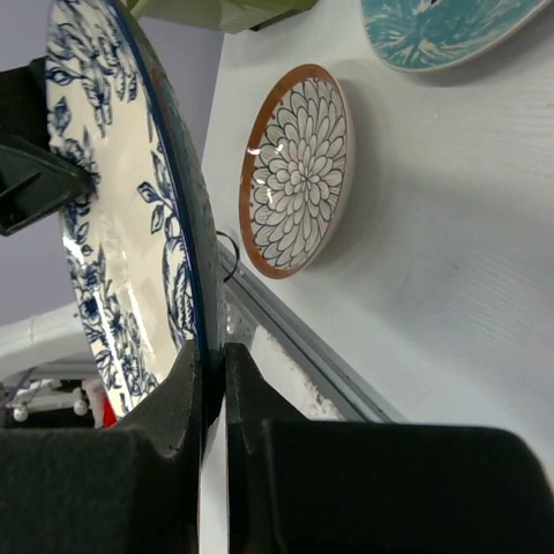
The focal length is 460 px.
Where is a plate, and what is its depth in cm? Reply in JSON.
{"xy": [298, 161], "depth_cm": 46.4}
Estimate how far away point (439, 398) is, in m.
0.298
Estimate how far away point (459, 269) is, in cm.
28.8
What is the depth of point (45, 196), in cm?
27.5
